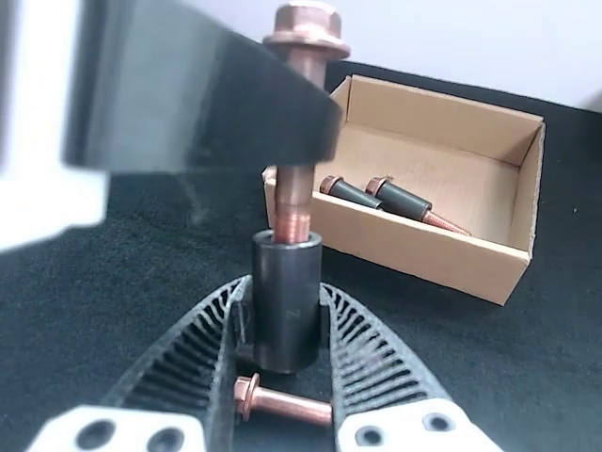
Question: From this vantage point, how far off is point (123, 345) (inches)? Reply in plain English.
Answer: Point (123, 345) has a depth from the camera of 9.2 inches.

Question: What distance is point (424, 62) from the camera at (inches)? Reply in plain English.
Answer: The image puts point (424, 62) at a depth of 17.4 inches.

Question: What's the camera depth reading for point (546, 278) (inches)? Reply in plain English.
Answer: As far as I can tell, point (546, 278) is 10.7 inches from the camera.

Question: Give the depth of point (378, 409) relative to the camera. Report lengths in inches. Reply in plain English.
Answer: The depth of point (378, 409) is 3.3 inches.

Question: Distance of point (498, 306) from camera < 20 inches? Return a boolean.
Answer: True

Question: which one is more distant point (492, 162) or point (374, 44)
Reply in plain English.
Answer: Between point (492, 162) and point (374, 44), the more distant from the lens is point (374, 44).

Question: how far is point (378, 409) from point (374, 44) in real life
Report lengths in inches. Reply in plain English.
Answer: The real-world distance between point (374, 44) and point (378, 409) is approximately 17.0 inches.

